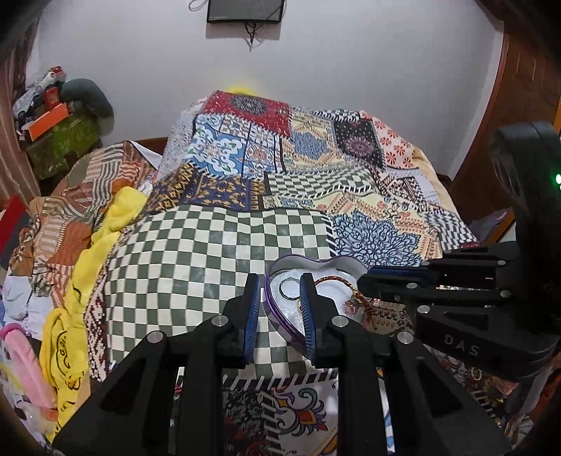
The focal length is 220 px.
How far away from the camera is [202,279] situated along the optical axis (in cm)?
18.7

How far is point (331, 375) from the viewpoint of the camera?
0.149 metres

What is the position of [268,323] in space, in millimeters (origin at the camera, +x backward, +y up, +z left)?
(-181, -88, 11)

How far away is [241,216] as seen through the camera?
9.92 inches

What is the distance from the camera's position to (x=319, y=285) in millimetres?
186

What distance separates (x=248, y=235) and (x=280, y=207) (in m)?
0.064

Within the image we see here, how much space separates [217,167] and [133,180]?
49.3 centimetres

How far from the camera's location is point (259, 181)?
0.368 meters

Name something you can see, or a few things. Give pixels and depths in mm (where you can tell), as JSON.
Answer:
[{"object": "red-orange braided bracelet", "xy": [332, 279]}, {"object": "heart-shaped tin box", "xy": [280, 267], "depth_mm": 191}, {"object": "small pink charm", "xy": [351, 303], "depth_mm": 172}]

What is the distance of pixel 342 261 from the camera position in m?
0.201

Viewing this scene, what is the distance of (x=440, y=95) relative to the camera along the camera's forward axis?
110.8 cm

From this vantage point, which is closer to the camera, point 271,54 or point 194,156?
point 194,156

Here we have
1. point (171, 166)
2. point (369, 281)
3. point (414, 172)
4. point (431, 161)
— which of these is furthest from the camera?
point (431, 161)

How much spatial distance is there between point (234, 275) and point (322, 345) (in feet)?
0.471

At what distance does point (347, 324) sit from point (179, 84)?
4.653 ft

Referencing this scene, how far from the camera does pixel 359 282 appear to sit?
0.150m

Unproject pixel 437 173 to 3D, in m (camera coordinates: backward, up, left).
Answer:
(-1.720, 0.537, -1.584)

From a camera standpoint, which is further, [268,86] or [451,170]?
[451,170]
